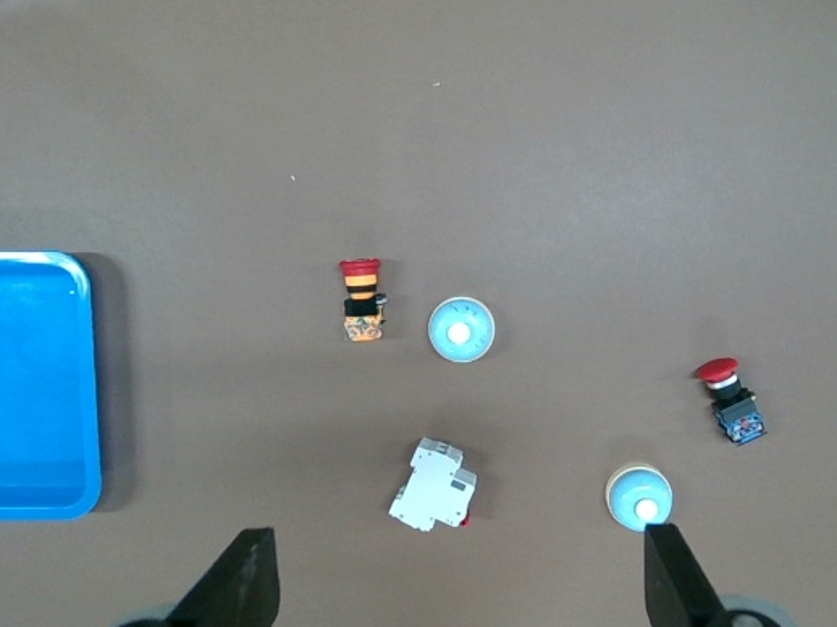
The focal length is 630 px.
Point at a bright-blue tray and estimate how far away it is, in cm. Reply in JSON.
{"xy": [39, 437], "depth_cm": 63.3}
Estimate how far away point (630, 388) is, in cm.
61.6
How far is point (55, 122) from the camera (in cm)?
61.1
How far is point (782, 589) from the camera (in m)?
0.627
